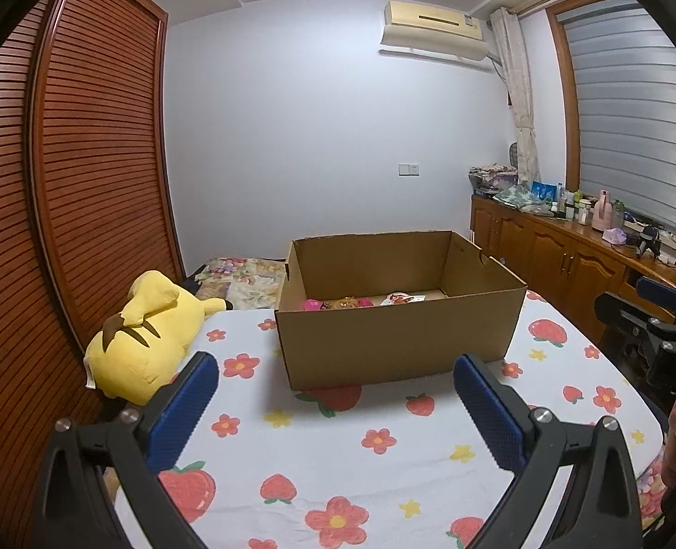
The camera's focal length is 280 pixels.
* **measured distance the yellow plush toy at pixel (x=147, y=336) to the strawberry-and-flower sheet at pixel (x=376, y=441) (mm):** 554
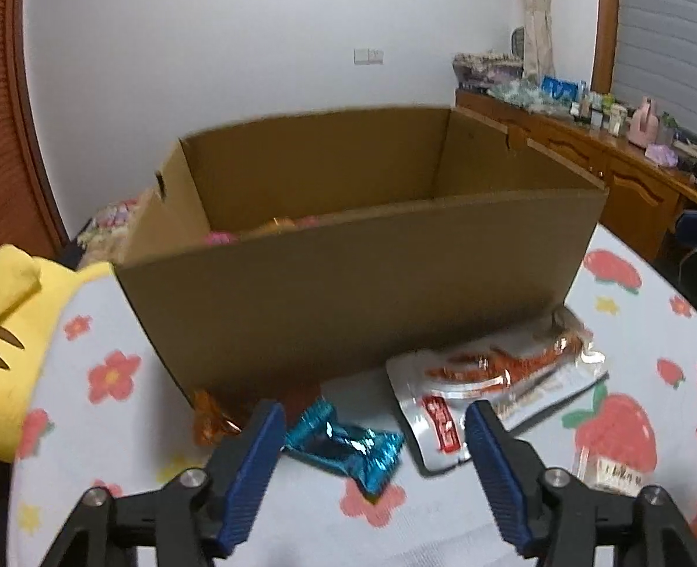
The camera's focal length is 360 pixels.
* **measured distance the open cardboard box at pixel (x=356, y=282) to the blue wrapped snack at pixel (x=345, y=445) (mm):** 90
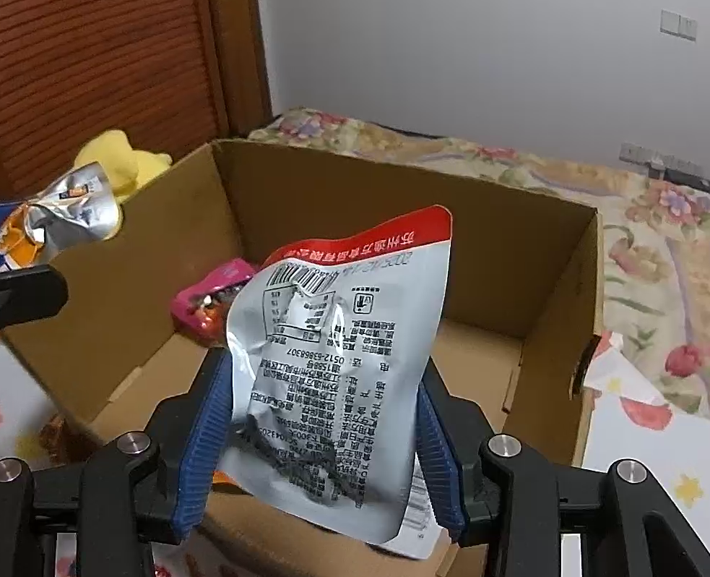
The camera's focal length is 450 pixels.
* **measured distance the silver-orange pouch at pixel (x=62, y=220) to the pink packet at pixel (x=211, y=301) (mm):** 219
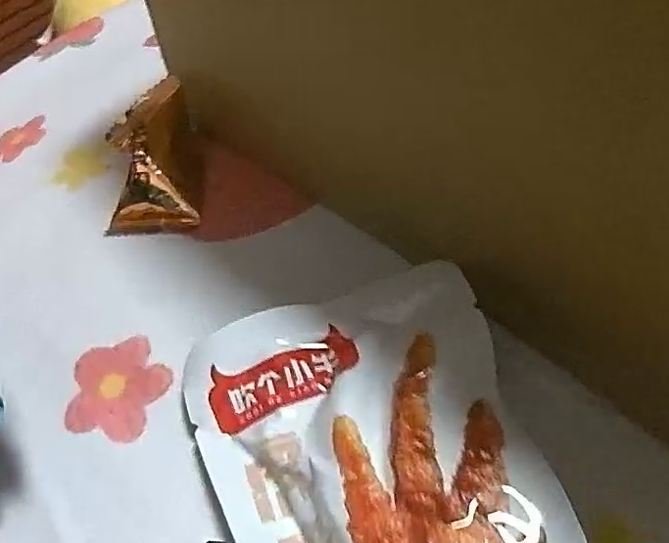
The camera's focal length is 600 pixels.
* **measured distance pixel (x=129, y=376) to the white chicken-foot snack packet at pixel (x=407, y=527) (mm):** 95
